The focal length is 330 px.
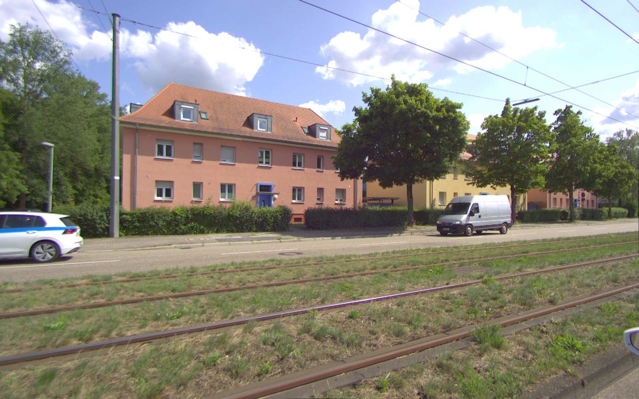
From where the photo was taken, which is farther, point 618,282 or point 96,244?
point 96,244

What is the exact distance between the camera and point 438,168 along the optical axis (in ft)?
85.9

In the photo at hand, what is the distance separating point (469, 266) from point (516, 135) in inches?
1090

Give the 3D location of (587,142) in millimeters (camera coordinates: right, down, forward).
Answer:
(28720, -6177, 35434)

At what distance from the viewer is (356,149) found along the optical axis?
945 inches

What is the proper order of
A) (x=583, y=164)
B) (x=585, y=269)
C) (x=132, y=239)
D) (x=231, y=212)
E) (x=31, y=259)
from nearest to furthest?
(x=585, y=269) → (x=31, y=259) → (x=132, y=239) → (x=231, y=212) → (x=583, y=164)

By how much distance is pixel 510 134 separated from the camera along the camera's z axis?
3300cm

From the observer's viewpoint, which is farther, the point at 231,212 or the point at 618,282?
the point at 231,212

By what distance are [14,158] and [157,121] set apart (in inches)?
1012

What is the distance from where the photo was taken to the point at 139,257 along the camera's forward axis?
9.71 meters

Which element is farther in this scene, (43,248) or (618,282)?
(43,248)

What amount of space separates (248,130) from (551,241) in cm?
2154

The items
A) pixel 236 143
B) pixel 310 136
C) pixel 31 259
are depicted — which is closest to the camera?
pixel 31 259

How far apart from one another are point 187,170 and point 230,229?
796cm

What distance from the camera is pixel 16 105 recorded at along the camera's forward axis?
38.9m

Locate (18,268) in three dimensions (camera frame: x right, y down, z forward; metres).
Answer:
(-7.18, 1.52, 7.76)

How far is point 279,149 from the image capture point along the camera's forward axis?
2809cm

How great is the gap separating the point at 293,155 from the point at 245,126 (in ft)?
15.4

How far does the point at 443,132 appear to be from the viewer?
77.9 ft

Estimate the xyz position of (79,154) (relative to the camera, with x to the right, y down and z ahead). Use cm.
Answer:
(-3174, -595, 4295)

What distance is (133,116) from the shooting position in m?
22.2

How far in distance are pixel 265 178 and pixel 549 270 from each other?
75.9 ft

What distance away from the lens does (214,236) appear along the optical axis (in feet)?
52.3
